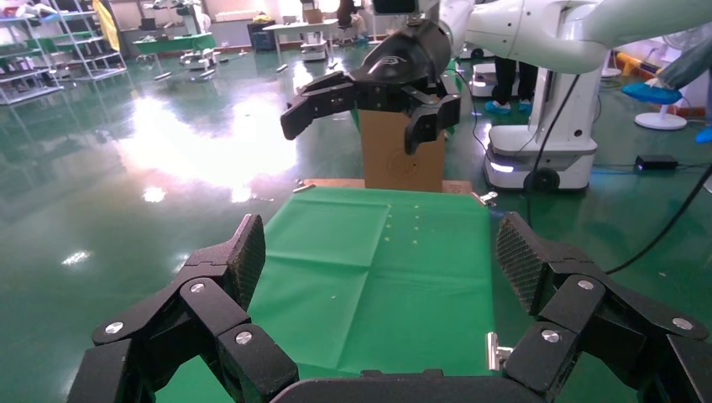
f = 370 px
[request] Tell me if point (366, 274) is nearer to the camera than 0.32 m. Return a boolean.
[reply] False
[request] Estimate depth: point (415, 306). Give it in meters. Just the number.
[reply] 0.70
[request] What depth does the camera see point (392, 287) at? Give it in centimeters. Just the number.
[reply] 75
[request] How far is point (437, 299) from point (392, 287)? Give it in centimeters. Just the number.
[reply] 9
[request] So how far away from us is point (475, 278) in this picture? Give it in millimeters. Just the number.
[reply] 762
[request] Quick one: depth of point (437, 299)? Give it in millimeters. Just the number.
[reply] 719
